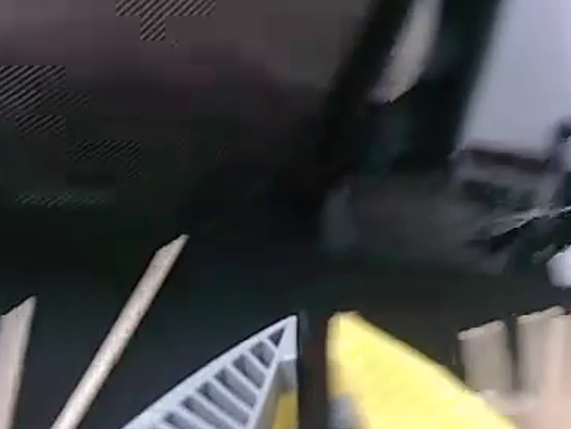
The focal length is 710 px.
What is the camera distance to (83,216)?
1.605 ft

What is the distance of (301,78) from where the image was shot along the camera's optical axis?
52.4 cm

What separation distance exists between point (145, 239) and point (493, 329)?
0.775 ft

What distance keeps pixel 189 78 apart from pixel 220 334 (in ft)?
0.626

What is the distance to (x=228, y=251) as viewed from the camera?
1.579ft

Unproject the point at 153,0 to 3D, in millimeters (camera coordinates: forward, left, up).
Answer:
(466, 84, 138)

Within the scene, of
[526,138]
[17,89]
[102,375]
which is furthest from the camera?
[526,138]

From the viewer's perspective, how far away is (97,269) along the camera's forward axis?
0.453 m

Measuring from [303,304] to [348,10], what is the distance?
0.674ft

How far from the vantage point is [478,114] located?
2.171 m

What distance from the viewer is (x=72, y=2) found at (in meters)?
0.462

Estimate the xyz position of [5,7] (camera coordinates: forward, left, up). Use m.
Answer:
(0.461, 0.174, 0.130)

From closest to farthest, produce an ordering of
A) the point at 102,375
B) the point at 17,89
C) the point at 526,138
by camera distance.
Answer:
the point at 102,375 → the point at 17,89 → the point at 526,138

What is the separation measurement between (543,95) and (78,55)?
5.783ft

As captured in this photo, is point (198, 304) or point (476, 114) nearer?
point (198, 304)

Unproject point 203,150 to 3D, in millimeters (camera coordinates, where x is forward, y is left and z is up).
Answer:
(558, 63, 50)

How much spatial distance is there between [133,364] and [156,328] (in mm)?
28

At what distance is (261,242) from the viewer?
1.618ft

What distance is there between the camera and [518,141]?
212.1 centimetres

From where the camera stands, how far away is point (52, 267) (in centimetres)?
44.9

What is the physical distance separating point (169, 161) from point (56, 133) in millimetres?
82

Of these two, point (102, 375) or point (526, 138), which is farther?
point (526, 138)
